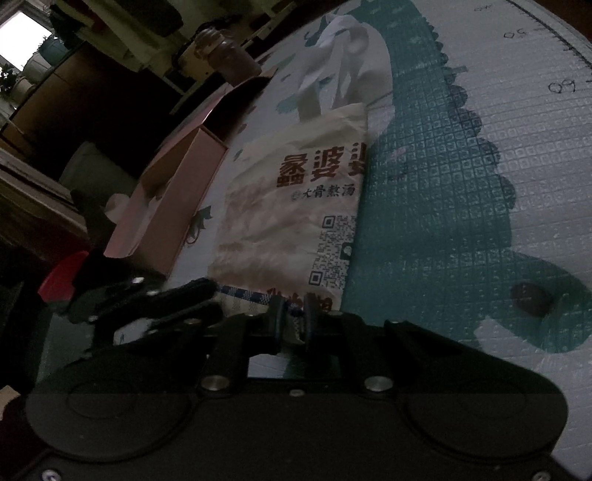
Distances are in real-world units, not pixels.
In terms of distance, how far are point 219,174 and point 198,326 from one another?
343mm

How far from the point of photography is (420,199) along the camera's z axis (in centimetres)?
15.4

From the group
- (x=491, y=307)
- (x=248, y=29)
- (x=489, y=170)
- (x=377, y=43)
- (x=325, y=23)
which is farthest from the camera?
(x=248, y=29)

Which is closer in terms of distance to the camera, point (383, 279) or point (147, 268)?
point (383, 279)

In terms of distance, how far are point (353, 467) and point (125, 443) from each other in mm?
41

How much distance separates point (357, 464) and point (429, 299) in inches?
4.20

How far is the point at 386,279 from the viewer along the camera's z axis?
146 mm

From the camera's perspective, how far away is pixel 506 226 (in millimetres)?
110

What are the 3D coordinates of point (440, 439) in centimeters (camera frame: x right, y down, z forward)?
(2.7, 3.7, 3.6)

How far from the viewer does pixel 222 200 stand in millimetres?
337

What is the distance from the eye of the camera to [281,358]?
16.5 cm

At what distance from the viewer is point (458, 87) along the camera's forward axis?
16.9cm

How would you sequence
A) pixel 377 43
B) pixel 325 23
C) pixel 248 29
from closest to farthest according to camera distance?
pixel 377 43
pixel 325 23
pixel 248 29

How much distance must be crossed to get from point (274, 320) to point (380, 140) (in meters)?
0.166

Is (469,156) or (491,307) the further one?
(469,156)

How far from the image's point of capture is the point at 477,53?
6.64 inches

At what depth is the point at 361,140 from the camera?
18.8cm

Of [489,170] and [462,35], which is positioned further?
[462,35]

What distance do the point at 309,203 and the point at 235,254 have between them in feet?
0.276

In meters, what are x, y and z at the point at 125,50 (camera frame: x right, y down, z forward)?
(-0.880, -0.960, 0.941)

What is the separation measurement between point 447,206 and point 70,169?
1.352 meters

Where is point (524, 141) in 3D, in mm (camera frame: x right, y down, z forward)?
(138, -59, 117)

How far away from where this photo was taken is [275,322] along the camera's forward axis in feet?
0.323
